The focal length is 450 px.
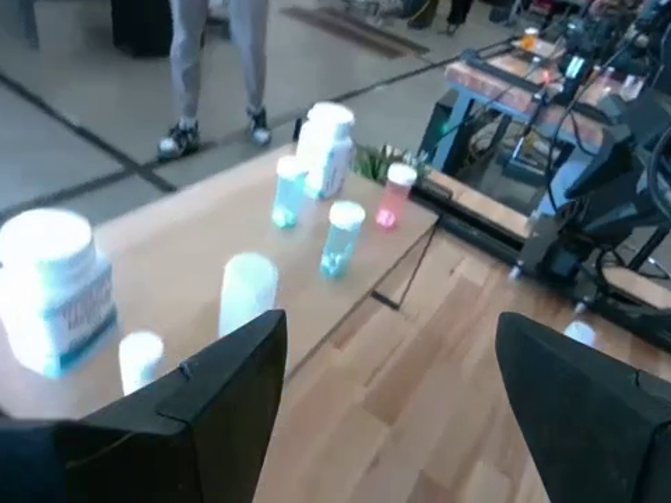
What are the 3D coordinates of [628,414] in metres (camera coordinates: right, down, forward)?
(0.042, 0.023, 0.062)

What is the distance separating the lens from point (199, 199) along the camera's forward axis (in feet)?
1.366

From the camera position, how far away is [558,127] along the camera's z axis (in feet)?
4.698

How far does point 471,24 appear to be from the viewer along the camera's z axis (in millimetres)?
5248

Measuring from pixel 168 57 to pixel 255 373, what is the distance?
3369 millimetres

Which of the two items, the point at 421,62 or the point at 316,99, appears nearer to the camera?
the point at 316,99

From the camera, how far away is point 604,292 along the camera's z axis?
0.654 meters

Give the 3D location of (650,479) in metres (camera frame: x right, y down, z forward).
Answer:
(0.042, 0.031, 0.058)

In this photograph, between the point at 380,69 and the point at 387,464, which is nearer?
the point at 387,464

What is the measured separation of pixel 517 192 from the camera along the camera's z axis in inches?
93.91

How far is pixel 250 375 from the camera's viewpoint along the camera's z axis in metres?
0.079

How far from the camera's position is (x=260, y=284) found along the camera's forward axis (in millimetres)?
268

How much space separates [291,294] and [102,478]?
31.1 centimetres

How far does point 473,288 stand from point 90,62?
9.449 ft

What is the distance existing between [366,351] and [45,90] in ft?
8.364

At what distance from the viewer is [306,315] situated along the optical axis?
33.8 cm

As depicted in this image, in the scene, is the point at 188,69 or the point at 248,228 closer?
the point at 248,228

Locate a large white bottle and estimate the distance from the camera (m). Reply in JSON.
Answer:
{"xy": [46, 285], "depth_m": 0.222}
